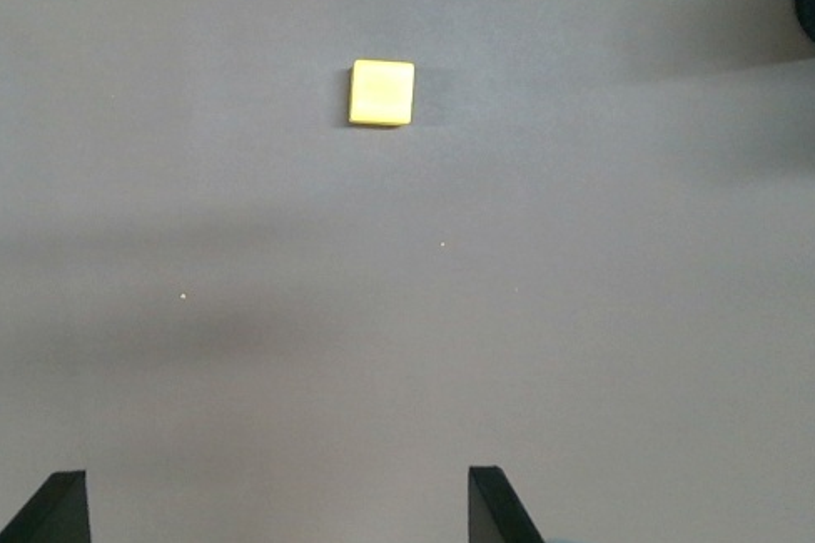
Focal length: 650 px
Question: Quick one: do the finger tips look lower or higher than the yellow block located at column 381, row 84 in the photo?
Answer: lower

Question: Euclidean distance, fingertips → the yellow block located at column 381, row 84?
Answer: around 41.4 cm

